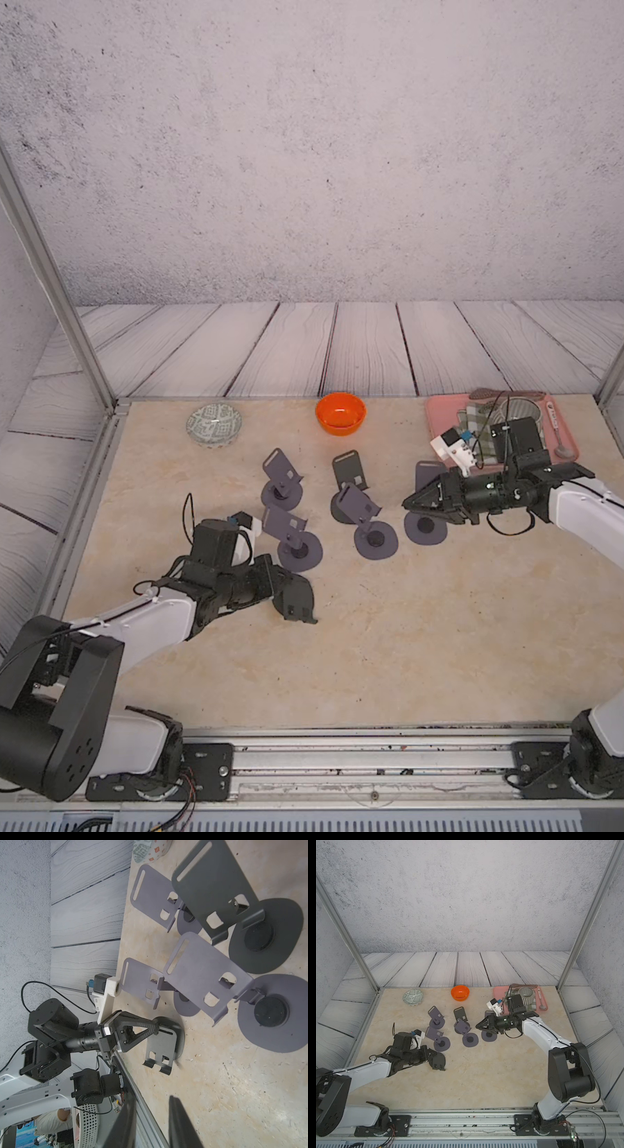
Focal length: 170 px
Query: Which is nearer in depth, the slotted plate at (163, 1045) or the surface at (203, 899)?
Result: The surface at (203, 899).
Query: Looking at this photo, is the surface at (90, 1134) or the surface at (259, 1029) farther from where the picture was taken?
Result: The surface at (90, 1134).
Query: Estimate the camera's range to the surface at (141, 1071). Measure in meters.
Result: 0.46 metres.
Query: Who's closer to the camera, the surface at (283, 964) or the surface at (95, 903)?
Result: The surface at (283, 964).
Query: Tell me if the surface at (301, 1136) is beyond 0.27 metres from the camera. (Y/N)
Result: N.
Query: What distance separates the surface at (203, 899) from the slotted plate at (163, 1045) (meters)?
Result: 0.24 metres.
